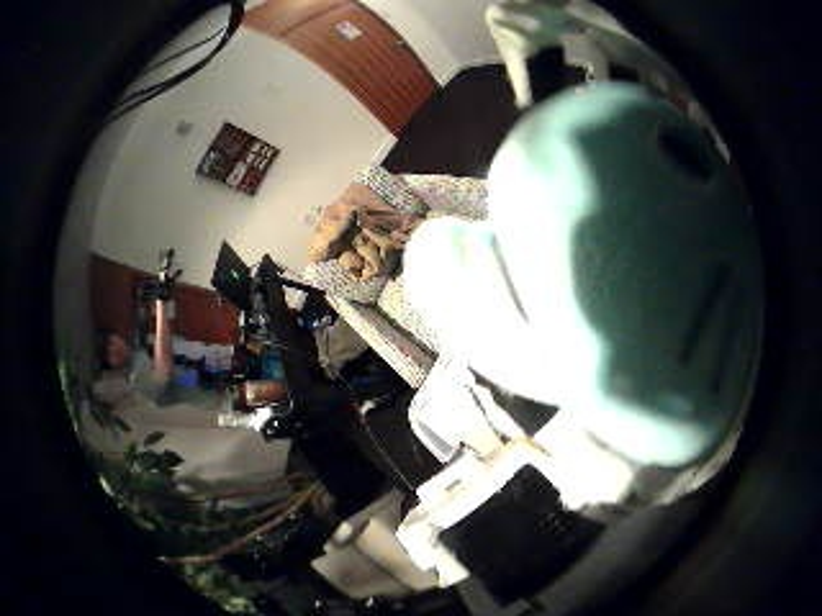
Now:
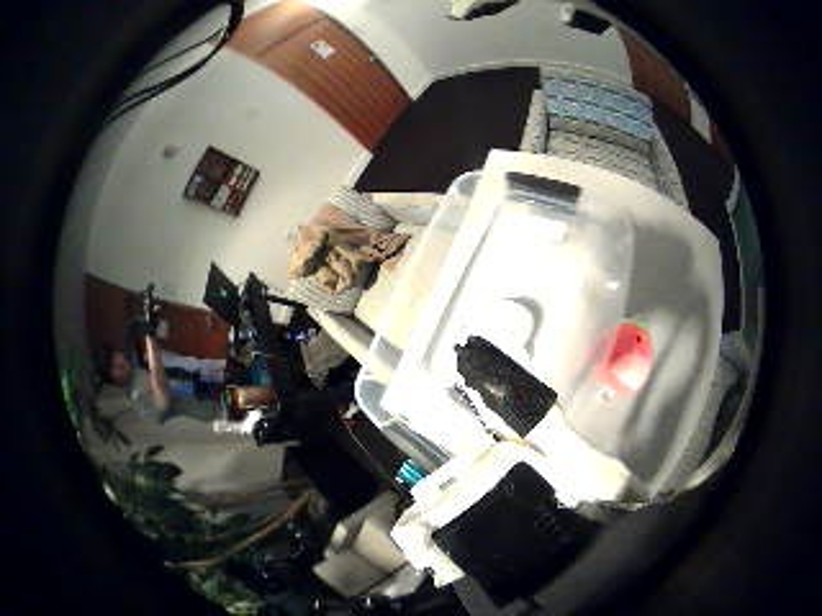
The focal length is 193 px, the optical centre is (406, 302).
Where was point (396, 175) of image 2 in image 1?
[423, 160]
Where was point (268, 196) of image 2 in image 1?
[288, 175]
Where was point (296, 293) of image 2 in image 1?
[316, 279]
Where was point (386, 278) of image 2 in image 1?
[416, 268]
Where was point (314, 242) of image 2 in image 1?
[341, 223]
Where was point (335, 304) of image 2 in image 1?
[358, 292]
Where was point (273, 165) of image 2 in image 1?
[294, 144]
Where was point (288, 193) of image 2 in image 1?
[309, 174]
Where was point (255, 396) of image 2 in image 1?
[265, 392]
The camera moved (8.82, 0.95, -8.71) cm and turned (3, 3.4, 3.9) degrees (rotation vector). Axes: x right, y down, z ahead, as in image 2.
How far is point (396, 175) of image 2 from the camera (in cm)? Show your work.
Same point in image 1: (423, 160)
Lens distortion: too large to triangulate
Estimated depth ≈ 193.8 cm
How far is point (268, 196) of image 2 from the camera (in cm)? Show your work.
Same point in image 1: (288, 175)
Lens distortion: too large to triangulate
Estimated depth ≈ 168.5 cm
